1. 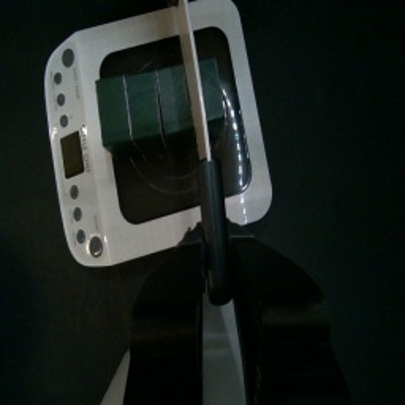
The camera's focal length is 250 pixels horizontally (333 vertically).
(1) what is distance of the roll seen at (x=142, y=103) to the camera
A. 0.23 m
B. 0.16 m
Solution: B.
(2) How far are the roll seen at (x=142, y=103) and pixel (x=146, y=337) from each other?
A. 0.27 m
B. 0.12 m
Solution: B.
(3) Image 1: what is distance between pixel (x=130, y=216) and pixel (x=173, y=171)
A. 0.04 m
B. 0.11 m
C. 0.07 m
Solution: A.
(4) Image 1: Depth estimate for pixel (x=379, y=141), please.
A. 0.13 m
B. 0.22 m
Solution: B.
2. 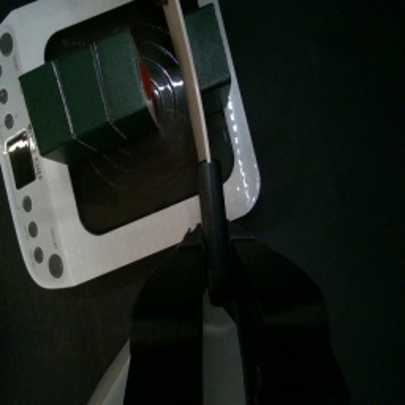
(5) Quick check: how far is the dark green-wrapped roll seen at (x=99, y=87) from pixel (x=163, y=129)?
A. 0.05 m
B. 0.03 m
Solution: A.
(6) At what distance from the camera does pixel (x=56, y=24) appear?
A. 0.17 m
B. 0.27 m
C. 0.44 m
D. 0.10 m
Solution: A.
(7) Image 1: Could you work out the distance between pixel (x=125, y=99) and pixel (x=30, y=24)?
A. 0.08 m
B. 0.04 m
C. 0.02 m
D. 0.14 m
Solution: D.
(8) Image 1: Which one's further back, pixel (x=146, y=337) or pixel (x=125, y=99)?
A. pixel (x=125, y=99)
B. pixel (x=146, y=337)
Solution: A.
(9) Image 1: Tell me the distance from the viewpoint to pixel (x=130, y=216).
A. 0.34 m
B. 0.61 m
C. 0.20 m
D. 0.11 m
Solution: C.
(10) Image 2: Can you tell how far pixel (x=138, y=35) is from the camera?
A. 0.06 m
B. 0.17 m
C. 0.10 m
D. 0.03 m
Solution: B.
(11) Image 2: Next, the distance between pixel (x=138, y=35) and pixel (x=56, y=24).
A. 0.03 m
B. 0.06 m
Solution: B.
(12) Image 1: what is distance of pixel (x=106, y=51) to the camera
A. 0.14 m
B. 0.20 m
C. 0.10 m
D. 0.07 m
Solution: B.
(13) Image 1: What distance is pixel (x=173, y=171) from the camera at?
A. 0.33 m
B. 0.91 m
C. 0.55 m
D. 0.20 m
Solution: D.
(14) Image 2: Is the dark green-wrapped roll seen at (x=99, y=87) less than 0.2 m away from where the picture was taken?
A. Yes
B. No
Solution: A.
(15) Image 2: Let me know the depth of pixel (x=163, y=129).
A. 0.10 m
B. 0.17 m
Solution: B.
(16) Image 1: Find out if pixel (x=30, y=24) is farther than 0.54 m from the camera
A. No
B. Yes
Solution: A.
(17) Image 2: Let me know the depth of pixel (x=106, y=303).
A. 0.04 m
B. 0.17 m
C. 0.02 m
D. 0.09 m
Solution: B.
